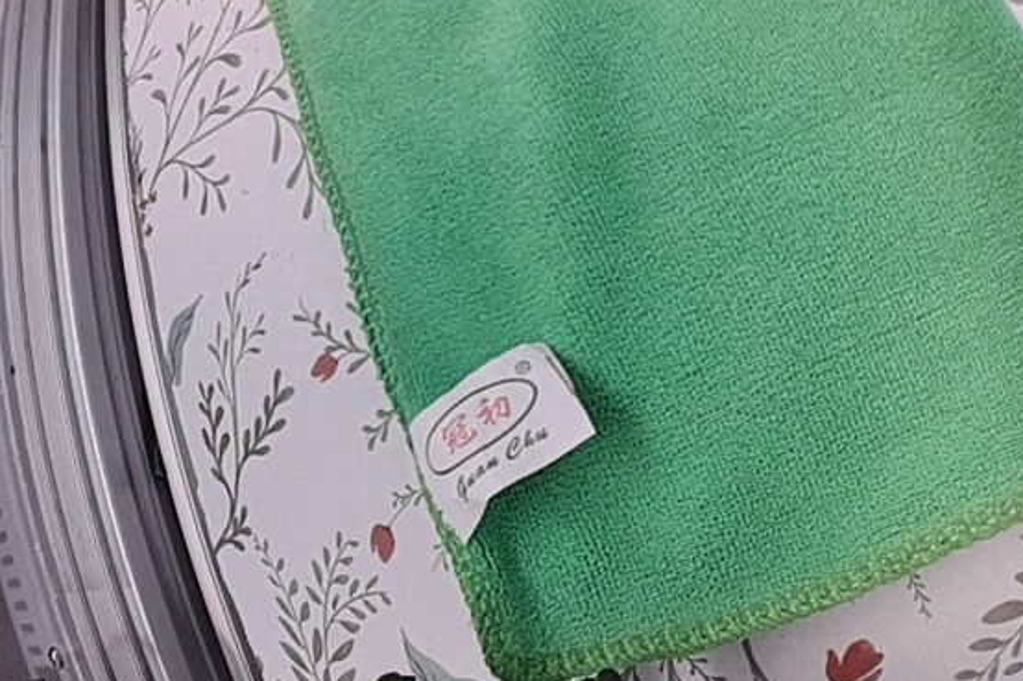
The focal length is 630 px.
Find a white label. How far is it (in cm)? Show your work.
Location: (512, 418)
Edge pixels: (429, 487), (567, 377)
Span in pixels = √((567 − 429)² + (487 − 377)²) = 176 px
Actual span ≈ 3.3 cm
Depth = focal length × actual span ÷ span in pixels = 630 × 3.3 ÷ 176 = 11.8 cm
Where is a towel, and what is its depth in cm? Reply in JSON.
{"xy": [758, 176], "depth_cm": 10.4}
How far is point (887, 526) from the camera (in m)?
0.093
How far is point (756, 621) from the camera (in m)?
0.101
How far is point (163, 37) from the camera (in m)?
0.176
